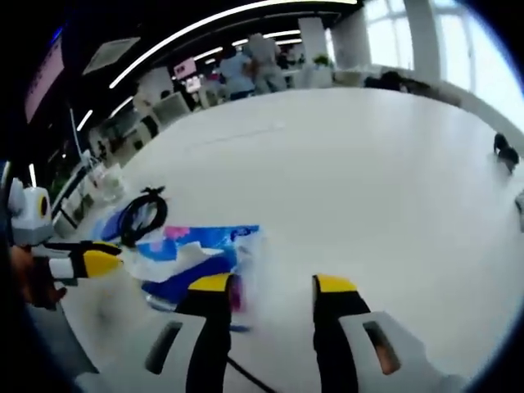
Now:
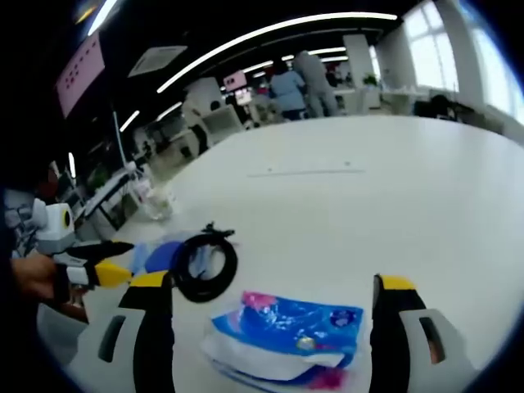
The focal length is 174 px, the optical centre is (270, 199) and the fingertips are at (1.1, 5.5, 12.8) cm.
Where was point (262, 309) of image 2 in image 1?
[179, 238]
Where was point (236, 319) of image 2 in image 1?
[157, 247]
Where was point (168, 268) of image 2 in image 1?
[116, 231]
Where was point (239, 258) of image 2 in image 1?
[169, 208]
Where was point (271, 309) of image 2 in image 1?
[185, 236]
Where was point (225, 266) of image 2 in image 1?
[156, 215]
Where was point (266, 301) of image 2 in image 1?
[182, 231]
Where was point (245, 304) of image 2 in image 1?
[166, 236]
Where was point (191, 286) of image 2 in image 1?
[131, 237]
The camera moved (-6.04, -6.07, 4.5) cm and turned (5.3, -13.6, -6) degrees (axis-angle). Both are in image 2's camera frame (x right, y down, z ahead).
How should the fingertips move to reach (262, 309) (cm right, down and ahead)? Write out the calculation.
In image 1: (179, 238)
Lens distortion: too large to triangulate
Estimated depth: about 15.6 cm
Right of the camera: about -0.8 cm
Down from the camera: about 11.5 cm
From the fingertips = (right, down, depth) - fingertips = (-0.8, 11.5, 15.6) - (1.1, 5.5, 12.8) = (-1.9, 6.0, 2.8) cm
Would the fingertips close on that exact spot? no
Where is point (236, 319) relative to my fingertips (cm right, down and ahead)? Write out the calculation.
In image 1: (157, 247)
Lens distortion: too large to triangulate
Estimated depth: about 13.9 cm
Right of the camera: about -3.3 cm
Down from the camera: about 11.8 cm
From the fingertips = (right, down, depth) - fingertips = (-3.3, 11.8, 13.9) - (1.1, 5.5, 12.8) = (-4.4, 6.3, 1.1) cm
Would the fingertips close on that exact spot? no
